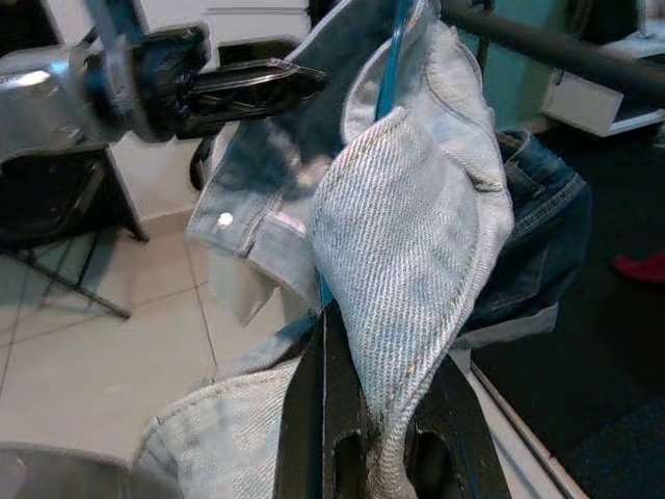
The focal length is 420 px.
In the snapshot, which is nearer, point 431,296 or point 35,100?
point 431,296

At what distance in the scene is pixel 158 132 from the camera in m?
0.256

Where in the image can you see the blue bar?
(394, 62)

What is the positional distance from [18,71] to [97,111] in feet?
0.149

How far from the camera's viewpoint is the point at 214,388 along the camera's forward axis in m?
0.129

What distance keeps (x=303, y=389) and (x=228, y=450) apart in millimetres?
64

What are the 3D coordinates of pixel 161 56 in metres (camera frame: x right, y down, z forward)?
(-0.099, -0.109, 0.240)

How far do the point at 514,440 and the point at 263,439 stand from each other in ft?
3.181

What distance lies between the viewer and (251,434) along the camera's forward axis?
0.117m

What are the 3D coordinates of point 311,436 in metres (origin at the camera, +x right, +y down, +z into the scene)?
(-0.003, 0.030, 0.065)

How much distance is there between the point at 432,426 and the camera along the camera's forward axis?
0.066 m

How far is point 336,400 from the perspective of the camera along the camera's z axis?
0.223ft

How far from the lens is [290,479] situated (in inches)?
2.44

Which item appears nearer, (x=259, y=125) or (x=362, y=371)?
(x=362, y=371)

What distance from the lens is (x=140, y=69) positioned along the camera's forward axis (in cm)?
23.9

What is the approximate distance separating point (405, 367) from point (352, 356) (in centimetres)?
1.0

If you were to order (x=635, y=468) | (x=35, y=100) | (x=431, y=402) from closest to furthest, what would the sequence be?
1. (x=431, y=402)
2. (x=35, y=100)
3. (x=635, y=468)

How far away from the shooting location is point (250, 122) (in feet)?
0.825
